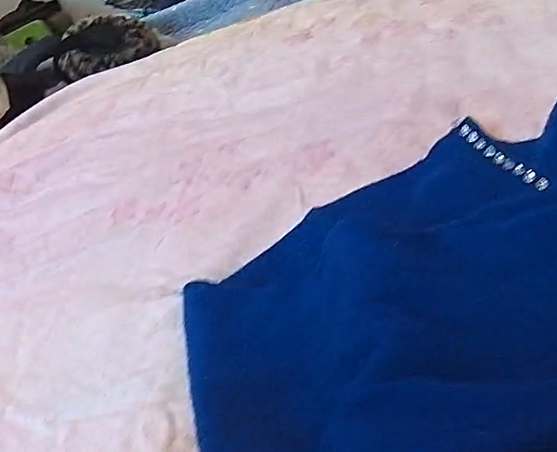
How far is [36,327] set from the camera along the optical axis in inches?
10.75

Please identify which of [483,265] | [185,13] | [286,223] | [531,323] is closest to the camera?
[531,323]

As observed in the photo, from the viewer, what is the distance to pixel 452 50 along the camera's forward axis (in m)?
0.39

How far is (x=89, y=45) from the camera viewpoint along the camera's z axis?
75.0 cm

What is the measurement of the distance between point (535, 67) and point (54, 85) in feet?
2.13

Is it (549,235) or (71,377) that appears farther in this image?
(71,377)

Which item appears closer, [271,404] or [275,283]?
[271,404]

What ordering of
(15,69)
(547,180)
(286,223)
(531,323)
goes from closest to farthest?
(531,323)
(547,180)
(286,223)
(15,69)

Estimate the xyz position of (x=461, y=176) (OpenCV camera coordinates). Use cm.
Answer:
(7.7, -2.2, 24.2)

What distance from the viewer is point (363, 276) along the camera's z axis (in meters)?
0.19

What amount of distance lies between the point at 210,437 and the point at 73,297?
14.5cm

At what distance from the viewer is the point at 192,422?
0.19 meters

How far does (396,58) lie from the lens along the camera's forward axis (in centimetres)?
40.6

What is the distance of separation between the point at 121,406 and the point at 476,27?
1.196 feet

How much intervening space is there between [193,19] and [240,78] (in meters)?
0.48

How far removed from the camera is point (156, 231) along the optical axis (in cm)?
31.4

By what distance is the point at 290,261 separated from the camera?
0.774 ft

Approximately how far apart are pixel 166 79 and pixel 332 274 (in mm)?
418

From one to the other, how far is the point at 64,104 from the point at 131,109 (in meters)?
0.15

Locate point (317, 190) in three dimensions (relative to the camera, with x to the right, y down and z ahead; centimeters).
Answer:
(1.9, -1.7, 29.2)

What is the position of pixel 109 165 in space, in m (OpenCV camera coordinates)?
(-0.122, -0.045, 0.421)

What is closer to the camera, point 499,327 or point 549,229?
point 499,327

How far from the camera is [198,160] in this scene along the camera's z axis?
1.216 ft
